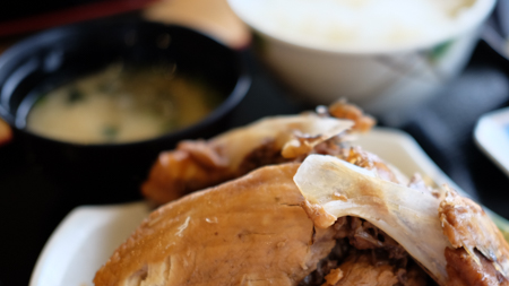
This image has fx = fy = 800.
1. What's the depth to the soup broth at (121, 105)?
40.4 cm
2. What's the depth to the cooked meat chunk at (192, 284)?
25.7 cm
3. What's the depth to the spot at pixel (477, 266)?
25.6 cm
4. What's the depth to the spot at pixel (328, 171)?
25.6 cm
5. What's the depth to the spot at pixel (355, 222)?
26.2 cm
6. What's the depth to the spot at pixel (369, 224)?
26.3 cm
